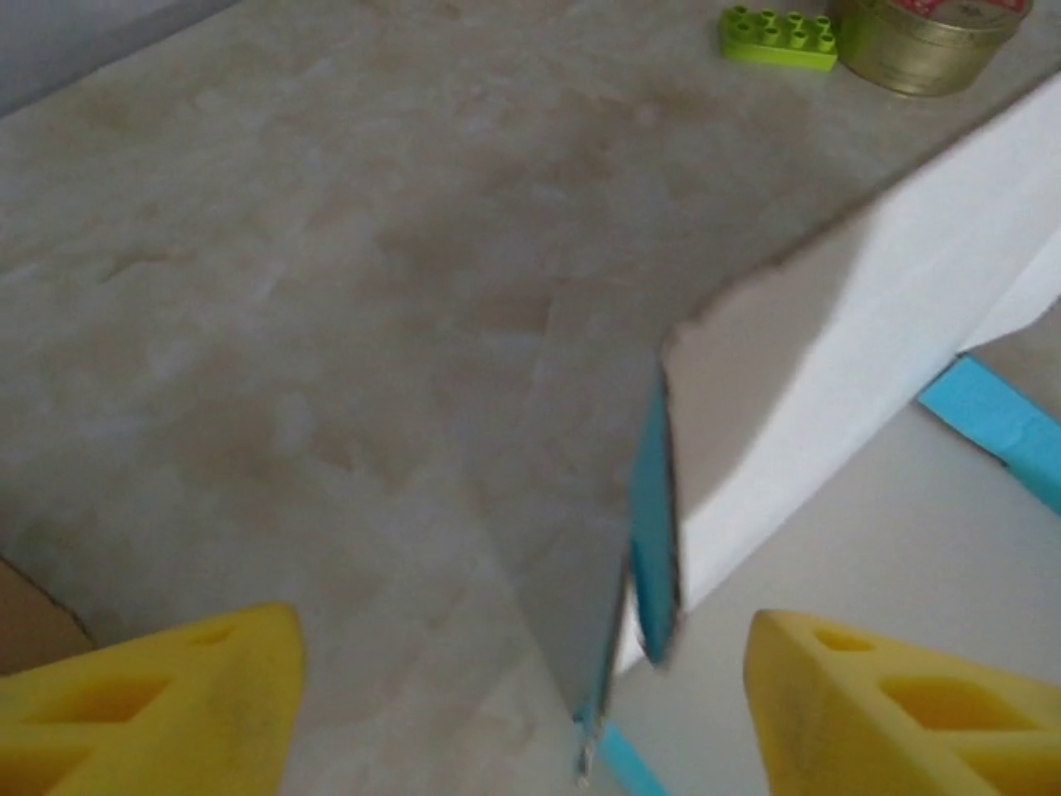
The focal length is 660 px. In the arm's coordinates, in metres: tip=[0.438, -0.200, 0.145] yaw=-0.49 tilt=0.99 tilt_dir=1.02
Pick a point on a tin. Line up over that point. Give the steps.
Tin: pixel (929, 33)
Going straight down, the gripper lands at: (486, 718)
Offset right in the picture: about 0.223 m
Offset up in the picture: about 0.325 m
Picture right, in the arm's axes = (cos(yaw), sin(yaw)) = (cos(-0.49), sin(-0.49)) = (0.882, -0.471)
Picture up, in the arm's axes = (-sin(yaw), cos(yaw)) = (0.471, 0.882)
Move = offset right * picture right + offset up * picture up = 0.223 * (0.882, -0.471) + 0.325 * (0.471, 0.882) = (0.350, 0.182) m
Goal = tip + move = (0.438, -0.200) + (0.350, 0.182) = (0.788, -0.018) m
Distance to move = sqrt(0.350^2 + 0.182^2) = 0.394 m
Lined up to begin with (within 0.02 m)? 0.394 >= 0.02, so no
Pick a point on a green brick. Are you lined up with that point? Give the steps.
Green brick: pixel (781, 33)
Going straight down, the gripper lands at: (486, 718)
Offset right in the picture: about 0.157 m
Offset up in the picture: about 0.350 m
Picture right, in the arm's axes = (cos(yaw), sin(yaw)) = (cos(-0.49), sin(-0.49)) = (0.882, -0.471)
Picture up, in the arm's axes = (-sin(yaw), cos(yaw)) = (0.471, 0.882)
Move = offset right * picture right + offset up * picture up = 0.157 * (0.882, -0.471) + 0.350 * (0.471, 0.882) = (0.303, 0.235) m
Goal = tip + move = (0.438, -0.200) + (0.303, 0.235) = (0.741, 0.035) m
Distance to move = sqrt(0.303^2 + 0.235^2) = 0.383 m
Lined up (within 0.02 m)? 0.383 >= 0.02, so no
